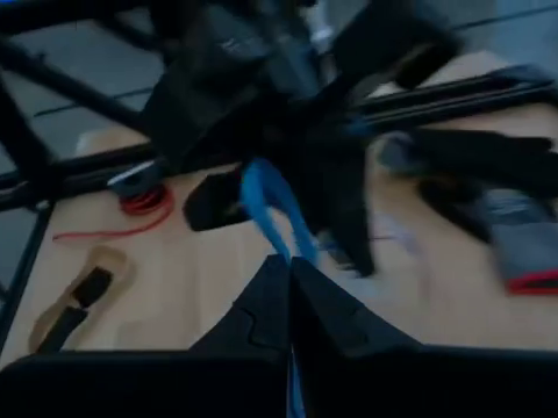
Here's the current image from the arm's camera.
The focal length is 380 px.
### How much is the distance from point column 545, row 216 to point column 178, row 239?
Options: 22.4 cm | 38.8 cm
38.8 cm

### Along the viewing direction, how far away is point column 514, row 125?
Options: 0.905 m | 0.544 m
0.544 m

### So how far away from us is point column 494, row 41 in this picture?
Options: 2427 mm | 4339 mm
2427 mm

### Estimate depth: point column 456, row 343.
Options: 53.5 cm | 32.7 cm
32.7 cm

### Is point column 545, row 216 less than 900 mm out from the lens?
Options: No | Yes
Yes

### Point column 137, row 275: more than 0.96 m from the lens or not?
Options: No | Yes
No

